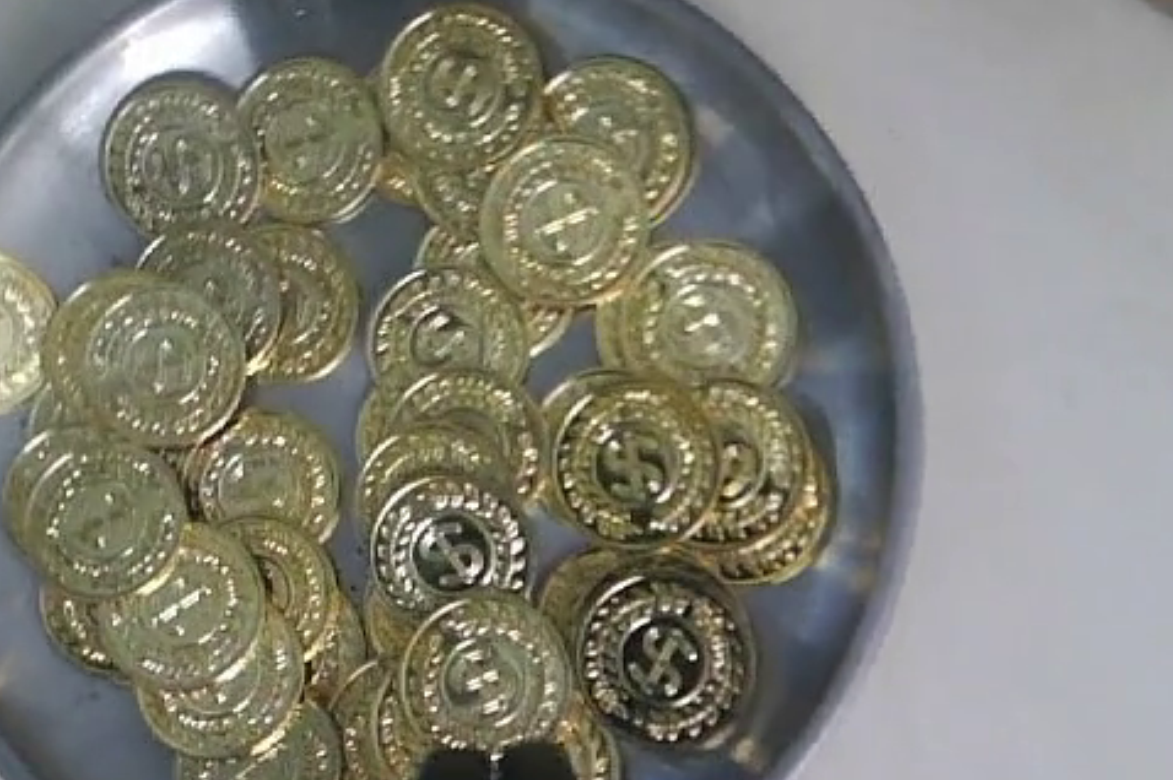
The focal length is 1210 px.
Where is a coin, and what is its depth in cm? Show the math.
Position in the image: (474, 670)
Edges: (403, 706), (563, 649)
Span in the image = sqrt((563 - 403)^2 + (706 - 649)^2) = 170 px
Real span ≈ 3.3 cm
Depth = focal length * real span / span in the image = 1210 * 3.3 / 170 = 23.5 cm
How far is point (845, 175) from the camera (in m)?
0.23
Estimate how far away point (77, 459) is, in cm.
24.9
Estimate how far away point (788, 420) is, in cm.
23.4
